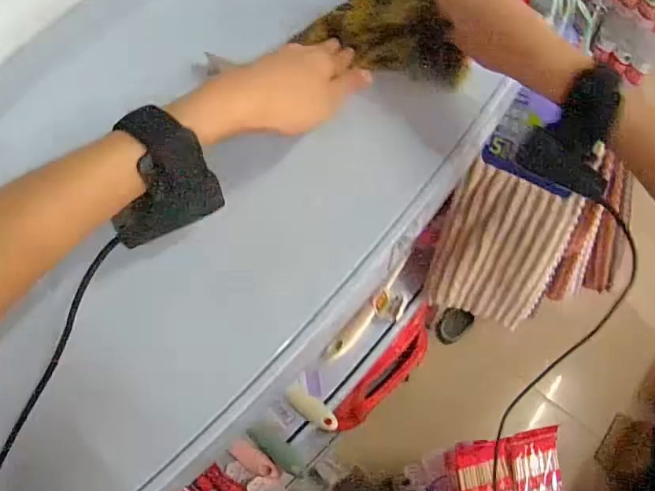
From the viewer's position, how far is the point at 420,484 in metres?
0.980

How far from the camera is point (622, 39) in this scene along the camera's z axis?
64.26 inches

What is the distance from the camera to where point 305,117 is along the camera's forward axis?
0.286m

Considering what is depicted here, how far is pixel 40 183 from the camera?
7.80 inches

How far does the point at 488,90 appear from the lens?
1.241 feet

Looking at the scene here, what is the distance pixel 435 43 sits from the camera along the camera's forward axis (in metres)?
0.371

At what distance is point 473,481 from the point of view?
882mm
